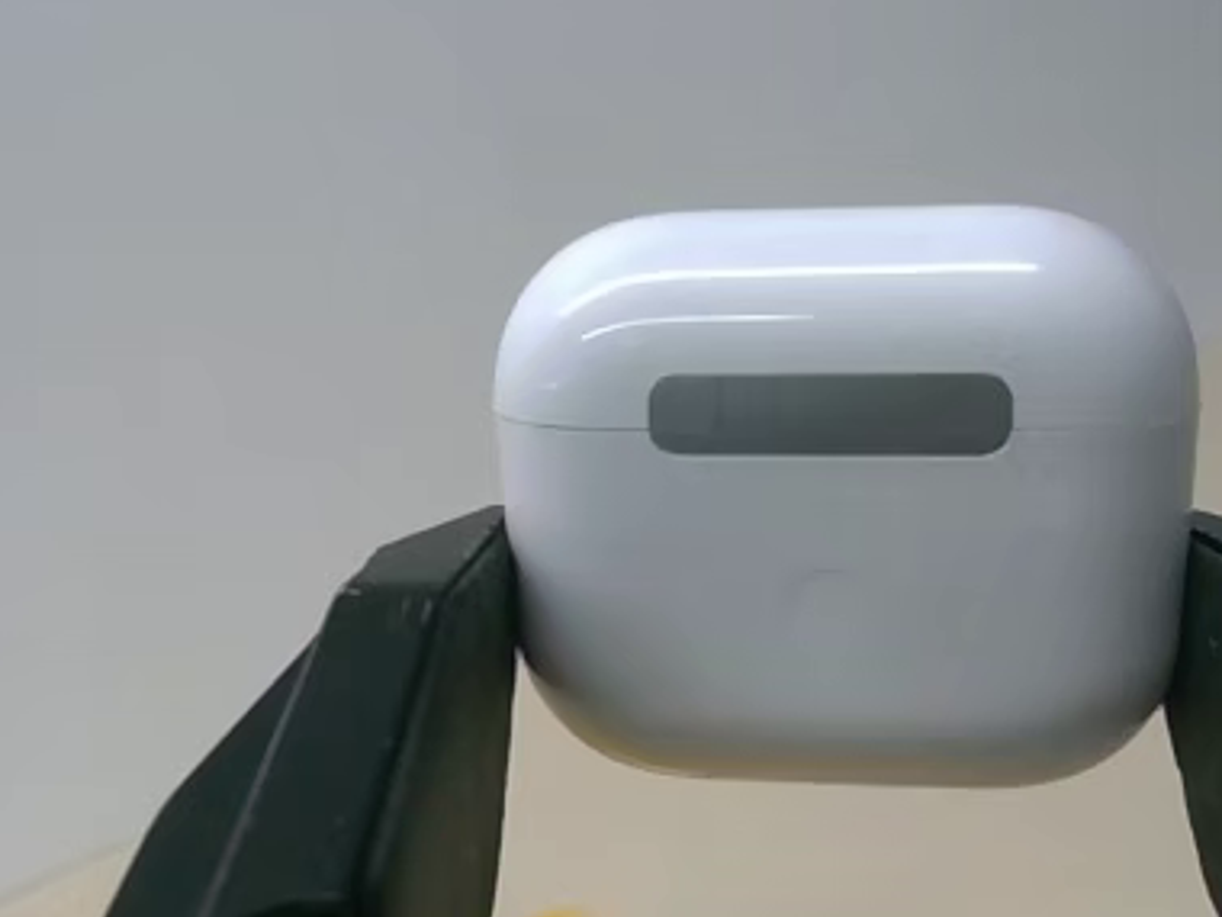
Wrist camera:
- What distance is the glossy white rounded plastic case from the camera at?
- 8.7 cm.
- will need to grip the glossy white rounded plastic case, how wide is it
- About 4.7 cm, judging by the image.
